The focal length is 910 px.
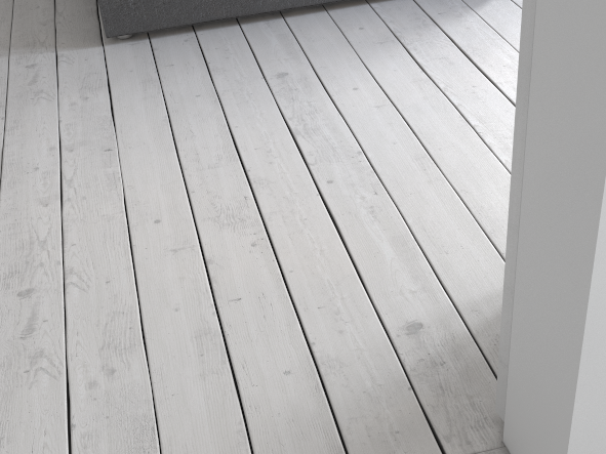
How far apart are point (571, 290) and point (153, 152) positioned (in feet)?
5.62

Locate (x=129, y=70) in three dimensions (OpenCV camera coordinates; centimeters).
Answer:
(-62, -56, 326)

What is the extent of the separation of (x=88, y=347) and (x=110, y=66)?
153cm

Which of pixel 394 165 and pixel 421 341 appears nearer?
pixel 421 341

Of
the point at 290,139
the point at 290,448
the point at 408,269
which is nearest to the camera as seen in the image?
the point at 290,448

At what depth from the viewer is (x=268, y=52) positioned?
10.8 feet

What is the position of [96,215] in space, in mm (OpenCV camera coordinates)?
(-561, -30, 2486)

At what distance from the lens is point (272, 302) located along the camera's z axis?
6.96ft

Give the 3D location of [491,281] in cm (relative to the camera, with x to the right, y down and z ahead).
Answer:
(44, 13, 213)

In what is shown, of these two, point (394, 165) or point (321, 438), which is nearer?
point (321, 438)

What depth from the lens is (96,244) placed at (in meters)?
2.37

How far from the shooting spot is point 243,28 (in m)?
3.50

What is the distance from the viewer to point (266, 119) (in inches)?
113

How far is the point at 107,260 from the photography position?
2309mm

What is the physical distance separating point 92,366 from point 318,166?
3.06ft

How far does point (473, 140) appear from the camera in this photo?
2665 mm

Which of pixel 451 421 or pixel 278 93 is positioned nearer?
pixel 451 421

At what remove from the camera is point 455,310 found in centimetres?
205

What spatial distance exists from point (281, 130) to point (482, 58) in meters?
0.80

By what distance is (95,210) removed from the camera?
2508 mm

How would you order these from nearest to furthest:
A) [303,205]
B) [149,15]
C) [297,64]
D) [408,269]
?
[408,269], [303,205], [297,64], [149,15]

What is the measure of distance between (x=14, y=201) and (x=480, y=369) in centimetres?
142

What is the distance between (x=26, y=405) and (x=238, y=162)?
40.4 inches
